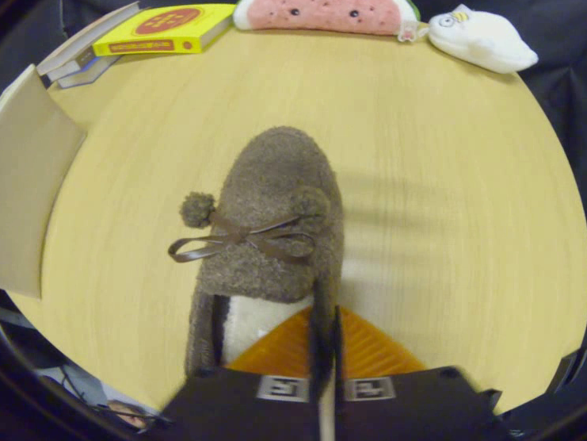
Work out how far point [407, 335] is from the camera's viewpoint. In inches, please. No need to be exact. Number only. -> 6
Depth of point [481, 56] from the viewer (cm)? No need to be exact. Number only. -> 24
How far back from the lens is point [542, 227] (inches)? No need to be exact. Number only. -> 7
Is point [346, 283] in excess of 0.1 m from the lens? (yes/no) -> yes
